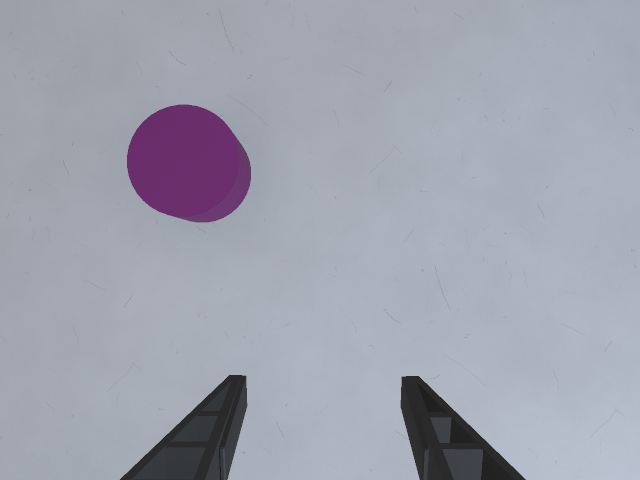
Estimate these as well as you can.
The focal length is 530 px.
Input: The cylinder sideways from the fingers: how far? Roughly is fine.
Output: 7 centimeters left
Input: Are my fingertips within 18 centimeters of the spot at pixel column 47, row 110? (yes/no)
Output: no
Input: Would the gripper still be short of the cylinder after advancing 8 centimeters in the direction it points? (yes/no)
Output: yes
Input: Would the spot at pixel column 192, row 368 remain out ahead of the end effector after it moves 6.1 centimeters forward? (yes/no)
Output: yes
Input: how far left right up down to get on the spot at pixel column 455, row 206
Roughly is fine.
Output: 7 centimeters right, then 3 centimeters up
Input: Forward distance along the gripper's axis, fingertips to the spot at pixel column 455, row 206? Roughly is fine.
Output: 15 centimeters
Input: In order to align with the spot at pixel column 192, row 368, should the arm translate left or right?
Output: left
